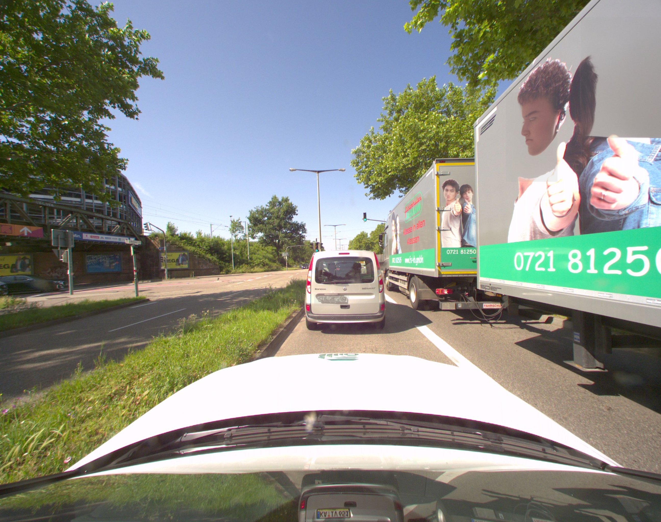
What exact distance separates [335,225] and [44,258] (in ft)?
155

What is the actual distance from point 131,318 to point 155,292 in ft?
37.8

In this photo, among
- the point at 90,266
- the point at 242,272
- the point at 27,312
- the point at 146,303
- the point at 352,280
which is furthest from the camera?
the point at 242,272

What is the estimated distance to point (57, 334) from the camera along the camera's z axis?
665 cm

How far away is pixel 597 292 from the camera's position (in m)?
2.04

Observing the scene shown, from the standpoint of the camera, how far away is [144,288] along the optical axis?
2236 cm

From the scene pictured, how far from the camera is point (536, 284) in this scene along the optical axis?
2.72 metres

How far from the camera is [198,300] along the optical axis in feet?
39.1

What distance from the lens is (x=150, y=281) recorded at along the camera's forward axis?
30.2 metres

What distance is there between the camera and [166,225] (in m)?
41.2

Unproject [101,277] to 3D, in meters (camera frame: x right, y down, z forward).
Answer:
(-32.24, 2.45, 34.17)

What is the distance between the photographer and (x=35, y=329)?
24.6 feet

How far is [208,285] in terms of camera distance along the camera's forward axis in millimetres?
21767

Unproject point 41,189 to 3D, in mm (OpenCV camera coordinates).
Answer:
(-13269, -3132, 11164)

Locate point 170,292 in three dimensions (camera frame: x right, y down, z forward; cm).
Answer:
(-1155, 233, 1739)

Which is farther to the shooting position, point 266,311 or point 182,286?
point 182,286

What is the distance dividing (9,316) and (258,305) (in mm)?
8567

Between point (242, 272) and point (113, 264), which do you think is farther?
point (242, 272)

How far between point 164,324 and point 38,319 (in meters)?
4.77

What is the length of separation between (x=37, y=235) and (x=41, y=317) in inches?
1020

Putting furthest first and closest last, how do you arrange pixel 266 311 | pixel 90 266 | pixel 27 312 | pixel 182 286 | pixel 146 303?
pixel 90 266
pixel 182 286
pixel 146 303
pixel 27 312
pixel 266 311

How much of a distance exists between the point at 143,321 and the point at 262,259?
44.7m

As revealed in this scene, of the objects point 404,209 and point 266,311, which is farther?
point 404,209
